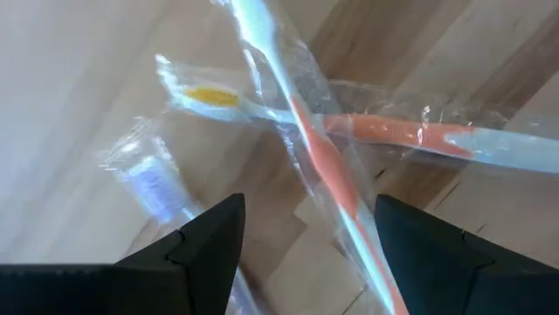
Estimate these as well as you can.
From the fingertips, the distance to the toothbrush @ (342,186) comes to 1 in.
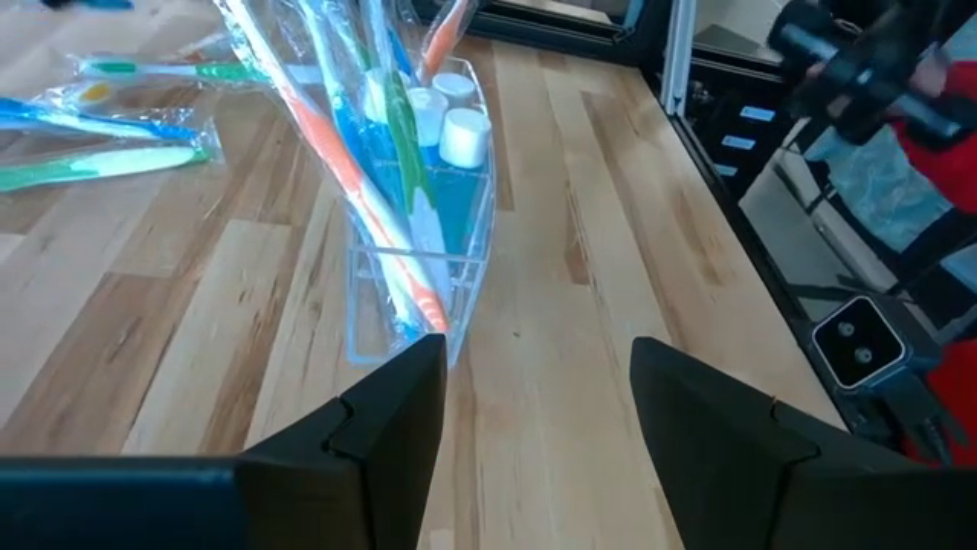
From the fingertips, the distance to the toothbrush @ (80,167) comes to 12 in.
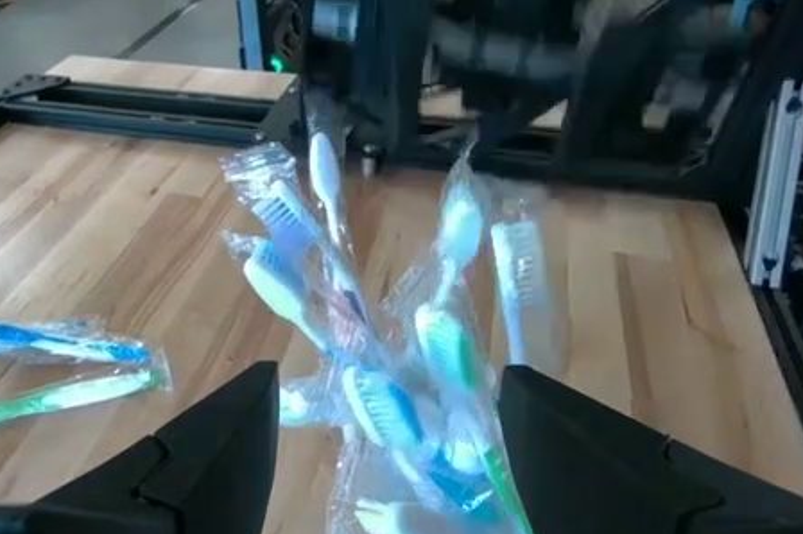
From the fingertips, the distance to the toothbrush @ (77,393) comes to 12 in.
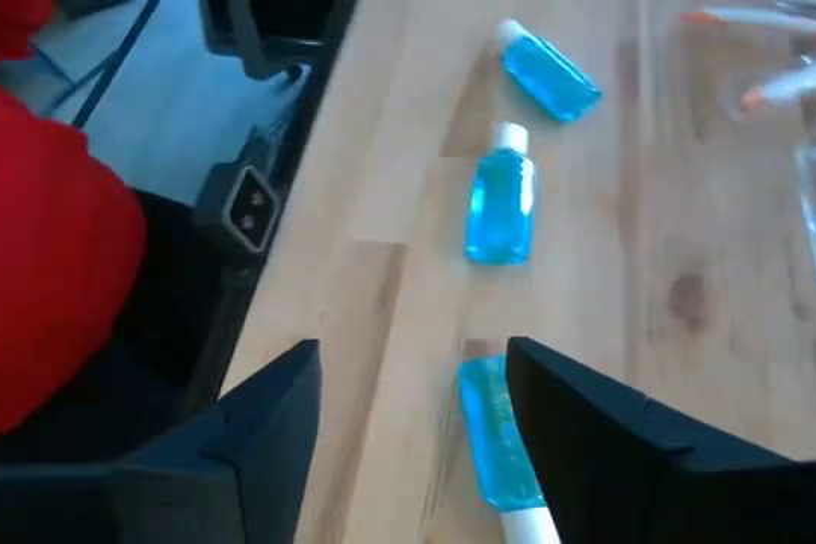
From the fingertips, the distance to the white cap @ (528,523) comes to 6 in.
